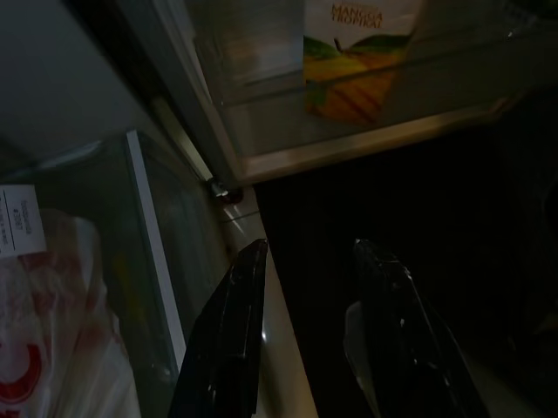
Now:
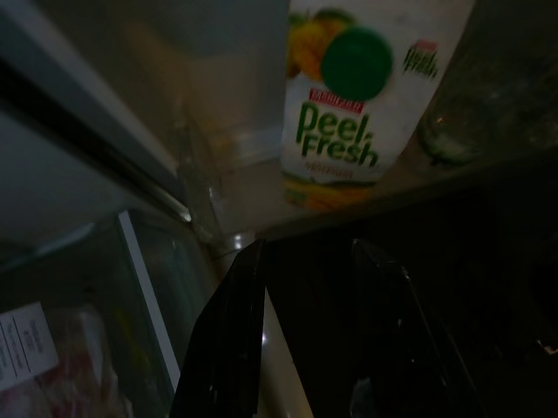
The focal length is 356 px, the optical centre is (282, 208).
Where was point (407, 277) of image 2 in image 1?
on the gripper
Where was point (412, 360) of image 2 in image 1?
on the gripper
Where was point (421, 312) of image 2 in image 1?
on the gripper
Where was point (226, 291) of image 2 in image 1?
on the gripper
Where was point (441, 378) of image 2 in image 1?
on the gripper
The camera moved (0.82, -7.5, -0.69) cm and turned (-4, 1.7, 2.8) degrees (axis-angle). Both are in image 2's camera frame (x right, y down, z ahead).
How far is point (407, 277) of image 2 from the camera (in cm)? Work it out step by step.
Same point in image 1: it moves with the camera, so can't triangulate
Depth by eye ~ 8.3 cm
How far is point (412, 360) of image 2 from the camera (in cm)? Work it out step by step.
Same point in image 1: it moves with the camera, so can't triangulate
Depth by eye ~ 6.9 cm
